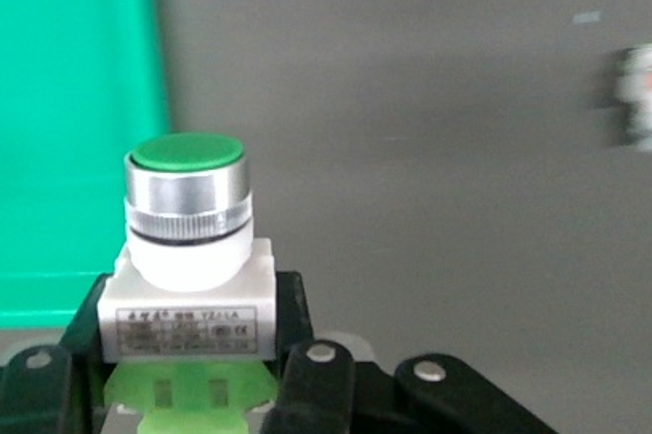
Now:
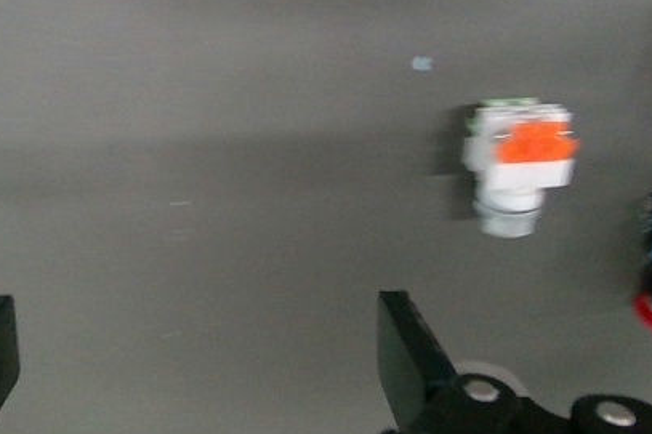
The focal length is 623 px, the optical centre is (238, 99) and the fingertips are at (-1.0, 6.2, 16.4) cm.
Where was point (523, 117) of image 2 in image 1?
out of view
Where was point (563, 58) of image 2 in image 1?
out of view
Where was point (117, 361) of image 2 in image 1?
[335, 273]
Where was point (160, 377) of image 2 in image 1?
[369, 287]
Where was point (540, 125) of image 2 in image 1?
out of view
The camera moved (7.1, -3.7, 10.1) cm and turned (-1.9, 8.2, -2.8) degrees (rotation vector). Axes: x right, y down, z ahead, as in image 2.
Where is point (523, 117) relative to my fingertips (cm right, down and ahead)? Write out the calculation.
In image 1: out of view, so can't triangulate
Depth ≈ 28.2 cm
Right of the camera = (x - centre x) * depth / focal length = (523 - 238) * 28.2 / 623 = 12.9 cm
Down from the camera = (y - centre y) * depth / focal length = (117 - 99) * 28.2 / 623 = 0.8 cm
From the fingertips = (right, down, depth) - fingertips = (12.9, 0.8, 28.2) - (-1.0, 6.2, 16.4) = (13.9, -5.4, 11.8) cm
Between the fingers? no
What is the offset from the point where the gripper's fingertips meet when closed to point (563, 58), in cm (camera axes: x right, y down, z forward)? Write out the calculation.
In image 1: out of view, so can't triangulate
Depth ≈ 29.4 cm
Right of the camera = (x - centre x) * depth / focal length = (563 - 238) * 29.4 / 623 = 15.3 cm
Down from the camera = (y - centre y) * depth / focal length = (58 - 99) * 29.4 / 623 = -1.9 cm
From the fingertips = (right, down, depth) - fingertips = (15.3, -1.9, 29.4) - (-1.0, 6.2, 16.4) = (16.3, -8.1, 13.0) cm
Between the fingers? no
